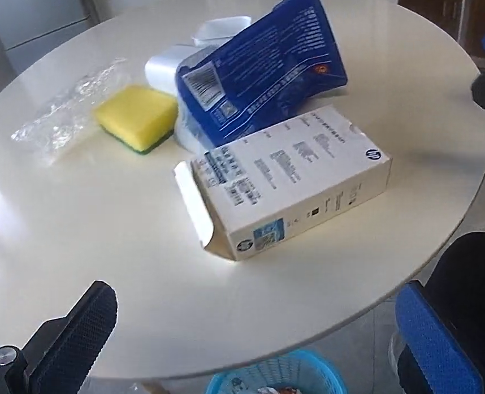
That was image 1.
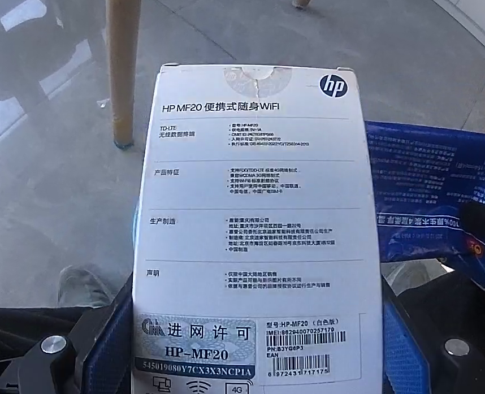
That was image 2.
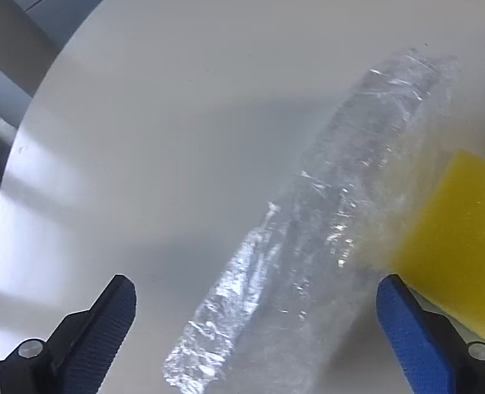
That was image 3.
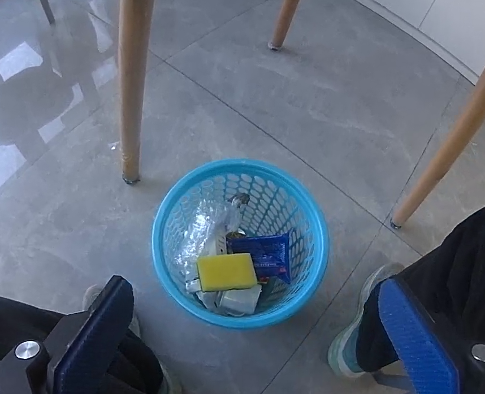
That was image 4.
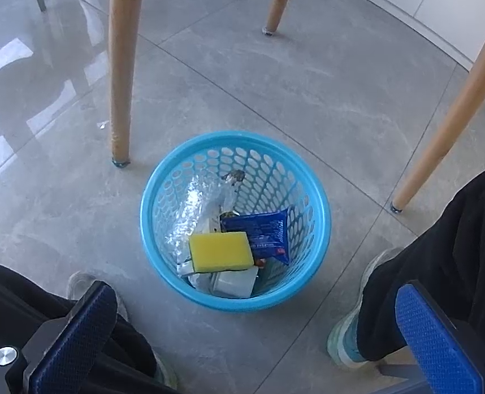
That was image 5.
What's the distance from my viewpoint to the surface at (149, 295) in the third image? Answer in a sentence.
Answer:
By my estimate, the surface at (149, 295) in the third image is 163 mm from the camera.
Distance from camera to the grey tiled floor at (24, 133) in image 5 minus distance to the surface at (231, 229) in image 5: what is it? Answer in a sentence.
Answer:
Behind the surface at (231, 229) in image 5, at a greater camera distance, sits the grey tiled floor at (24, 133) in image 5, by 176 mm.
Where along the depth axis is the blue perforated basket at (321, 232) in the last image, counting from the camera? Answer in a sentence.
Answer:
The blue perforated basket at (321, 232) in the last image is at a depth of 478 mm.
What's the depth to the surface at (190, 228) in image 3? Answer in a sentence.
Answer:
The range from the camera to the surface at (190, 228) in image 3 is 169 mm.
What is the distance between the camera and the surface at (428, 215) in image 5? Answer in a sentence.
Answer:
The estimated depth of the surface at (428, 215) in image 5 from the camera is 793 mm.
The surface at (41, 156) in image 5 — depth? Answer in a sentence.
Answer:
The image puts the surface at (41, 156) in image 5 at a depth of 732 mm.
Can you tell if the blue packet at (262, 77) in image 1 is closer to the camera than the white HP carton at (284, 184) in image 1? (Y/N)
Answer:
N.
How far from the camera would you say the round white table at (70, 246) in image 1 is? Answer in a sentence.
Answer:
The estimated depth of the round white table at (70, 246) in image 1 from the camera is 236 mm.
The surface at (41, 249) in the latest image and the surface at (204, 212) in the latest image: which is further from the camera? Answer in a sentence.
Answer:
For the surface at (41, 249) in the latest image versus the surface at (204, 212) in the latest image, the deeper object is the surface at (41, 249) in the latest image.
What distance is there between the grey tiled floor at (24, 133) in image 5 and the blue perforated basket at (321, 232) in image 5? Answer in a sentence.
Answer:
The 3D distance between the grey tiled floor at (24, 133) in image 5 and the blue perforated basket at (321, 232) in image 5 comes to 753 mm.
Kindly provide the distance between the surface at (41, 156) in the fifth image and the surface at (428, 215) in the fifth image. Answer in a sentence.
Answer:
The surface at (41, 156) in the fifth image and the surface at (428, 215) in the fifth image sit about 972 mm from each other.
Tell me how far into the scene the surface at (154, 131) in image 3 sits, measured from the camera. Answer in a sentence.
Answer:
The camera sees the surface at (154, 131) in image 3 at a depth of 208 mm.
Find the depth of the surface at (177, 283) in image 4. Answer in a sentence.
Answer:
From the lens, the surface at (177, 283) in image 4 is about 521 mm away.
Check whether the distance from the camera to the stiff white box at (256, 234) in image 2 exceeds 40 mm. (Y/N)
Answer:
Y.
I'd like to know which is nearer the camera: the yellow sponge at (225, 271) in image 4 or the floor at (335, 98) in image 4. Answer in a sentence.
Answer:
When the yellow sponge at (225, 271) in image 4 and the floor at (335, 98) in image 4 are compared by distance to the camera, the closer is the yellow sponge.
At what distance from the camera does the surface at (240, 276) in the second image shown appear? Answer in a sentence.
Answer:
Measured from the camera, the surface at (240, 276) in the second image shown is 96 mm away.
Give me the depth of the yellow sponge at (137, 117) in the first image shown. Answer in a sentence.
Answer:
The yellow sponge at (137, 117) in the first image shown lies at roughly 291 mm from the camera.
